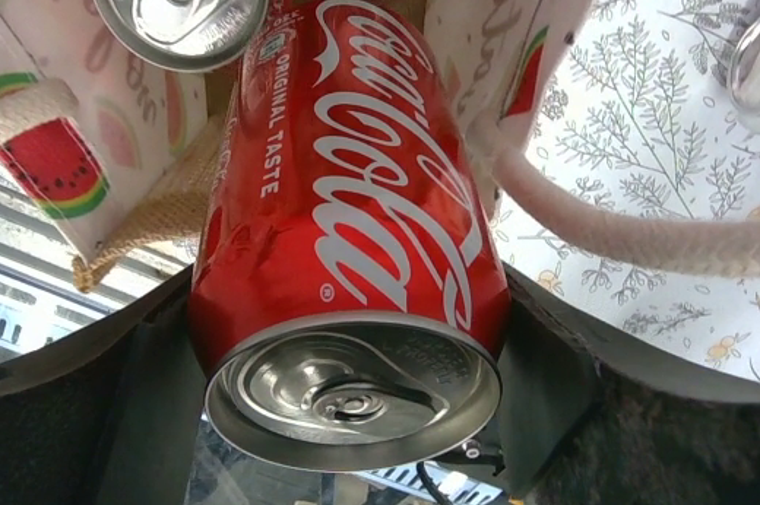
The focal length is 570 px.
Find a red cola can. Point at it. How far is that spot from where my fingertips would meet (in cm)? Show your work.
Where the fingertips would meet: at (350, 265), depth ≈ 14.9 cm
Red cola can: at (348, 187), depth ≈ 10.2 cm
Forward = object depth - fingertip depth = 10.2 - 14.9 = -4.7 cm
Right of the fingertips ≈ 0.0 cm
Down from the fingertips ≈ -2.0 cm
Straight-line distance = √(forward² + right² + down²) = √((-4.7)² + 0.0² + (-2.0)²) = 5.1 cm
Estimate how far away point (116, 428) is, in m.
0.09
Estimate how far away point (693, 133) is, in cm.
31.1
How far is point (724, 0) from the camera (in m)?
0.28
